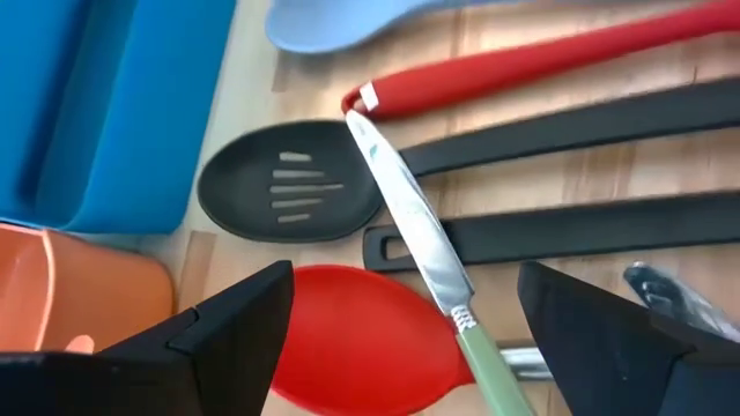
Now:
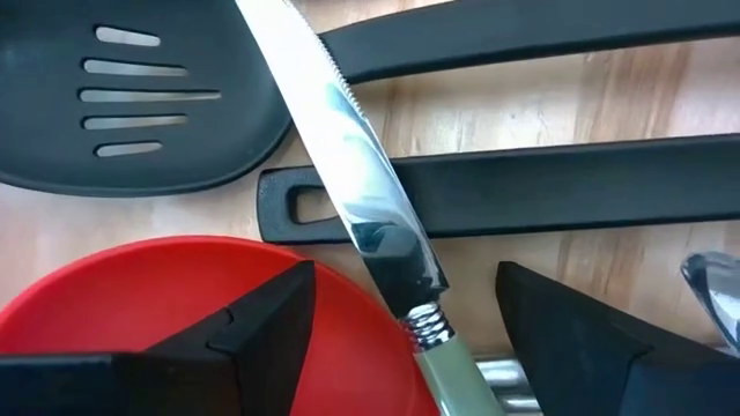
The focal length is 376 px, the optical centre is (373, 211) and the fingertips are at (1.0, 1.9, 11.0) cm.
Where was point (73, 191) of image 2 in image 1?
[262, 239]
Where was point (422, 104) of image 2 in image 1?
[462, 186]
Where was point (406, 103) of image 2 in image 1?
[452, 186]
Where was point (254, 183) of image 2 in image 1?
[361, 235]
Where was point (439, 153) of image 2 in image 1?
[473, 214]
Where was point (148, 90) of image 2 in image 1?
[305, 184]
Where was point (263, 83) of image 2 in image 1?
[366, 177]
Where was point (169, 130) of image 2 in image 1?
[315, 206]
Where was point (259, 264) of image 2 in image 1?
[363, 283]
